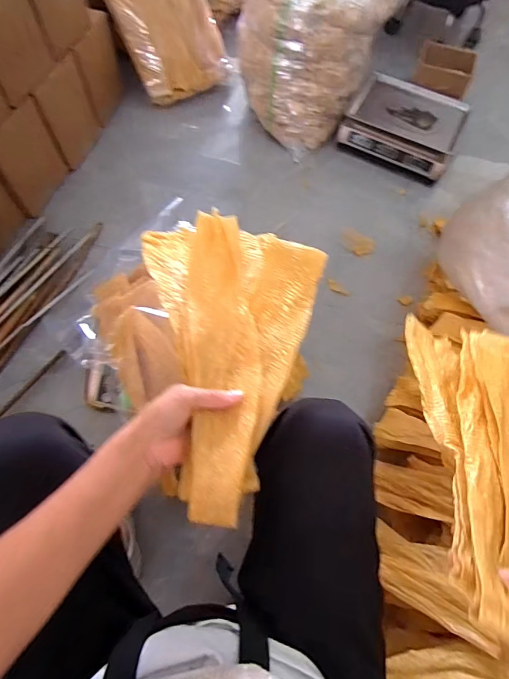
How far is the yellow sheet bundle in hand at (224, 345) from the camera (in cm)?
41.7
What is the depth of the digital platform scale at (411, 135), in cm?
115.9
